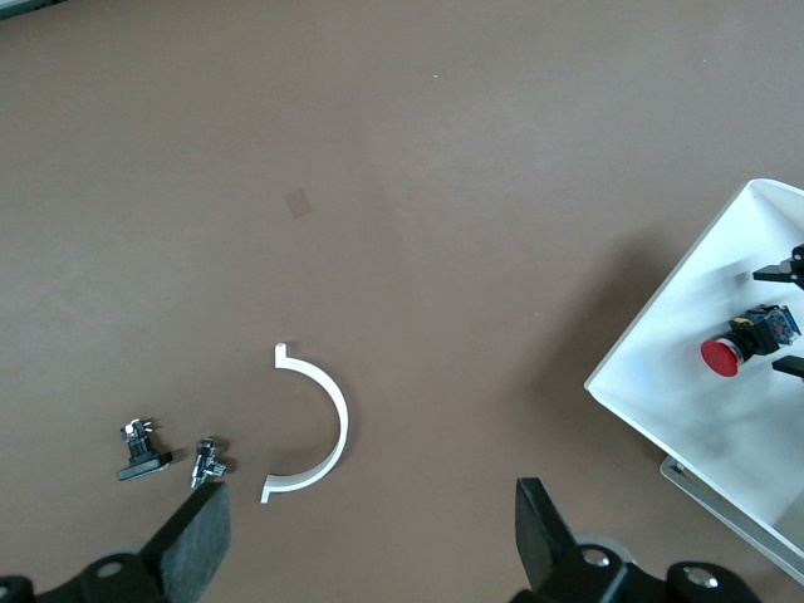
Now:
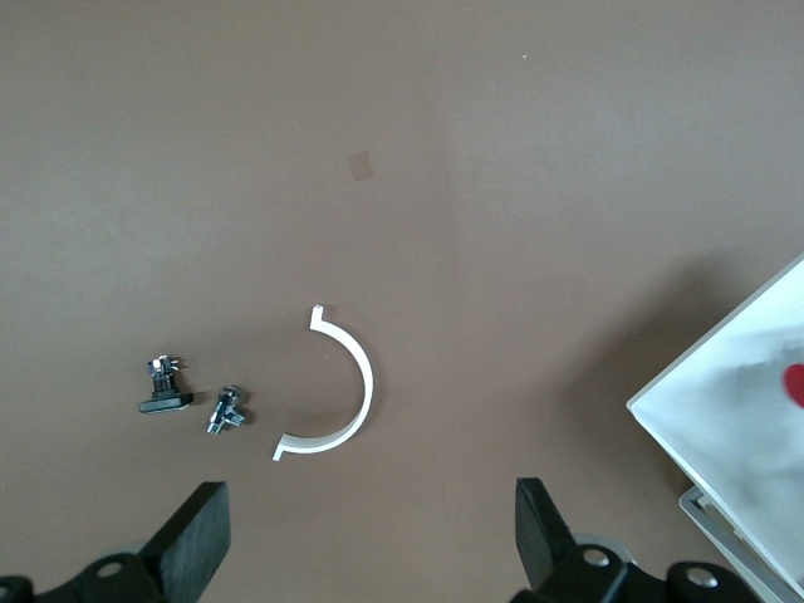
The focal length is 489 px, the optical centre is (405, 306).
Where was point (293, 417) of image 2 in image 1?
[274, 457]
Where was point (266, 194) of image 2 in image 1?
[212, 244]
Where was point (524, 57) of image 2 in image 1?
[434, 77]
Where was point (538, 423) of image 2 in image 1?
[512, 420]
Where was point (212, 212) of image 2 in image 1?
[162, 271]
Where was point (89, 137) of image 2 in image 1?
[27, 218]
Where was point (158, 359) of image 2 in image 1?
[131, 424]
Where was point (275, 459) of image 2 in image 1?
[263, 501]
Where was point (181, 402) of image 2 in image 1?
[160, 463]
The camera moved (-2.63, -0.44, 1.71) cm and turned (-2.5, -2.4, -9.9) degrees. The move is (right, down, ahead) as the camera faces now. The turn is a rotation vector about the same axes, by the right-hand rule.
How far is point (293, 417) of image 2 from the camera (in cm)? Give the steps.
Same point in image 1: (274, 457)
Lens distortion: small
With the camera's turn undone = (274, 457) rotated by (2.5, 2.4, 9.9) degrees = (275, 410)
Shift in x = 275 - 293 = -18 px
Pixels from centre = 275 - 405 = -130 px
Depth = (focal length × move right - pixels from centre × move ahead) / shift = (489 × (-2.63) - (-130) × 1.71) / (-18) = (-1286.07 - (-222.3)) / (-18) = -1063.77 / (-18) = 59.1 cm
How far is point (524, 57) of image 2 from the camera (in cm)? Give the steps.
Same point in image 1: (434, 77)
Lens distortion: small
With the camera's turn undone = (434, 77) rotated by (2.5, 2.4, 9.9) degrees = (497, 60)
Shift in x = 497 - 524 = -27 px
Pixels from centre = 497 - 405 = 92 px
Depth = (focal length × move right - pixels from centre × move ahead) / shift = (489 × (-2.63) - 92 × 1.71) / (-27) = (-1286.07 - 157.32) / (-27) = -1443.39 / (-27) = 53.5 cm
